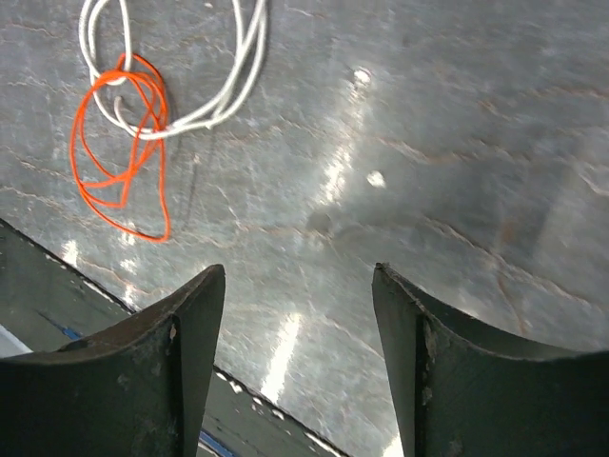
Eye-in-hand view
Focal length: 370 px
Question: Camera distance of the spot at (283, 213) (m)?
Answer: 0.183

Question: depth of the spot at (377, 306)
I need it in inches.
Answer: 5.7

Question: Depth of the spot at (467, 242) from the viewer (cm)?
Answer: 14.7

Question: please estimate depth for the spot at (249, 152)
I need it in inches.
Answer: 7.2

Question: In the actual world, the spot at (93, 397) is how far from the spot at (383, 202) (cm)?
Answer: 12.7

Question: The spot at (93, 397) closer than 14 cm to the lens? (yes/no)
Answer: yes

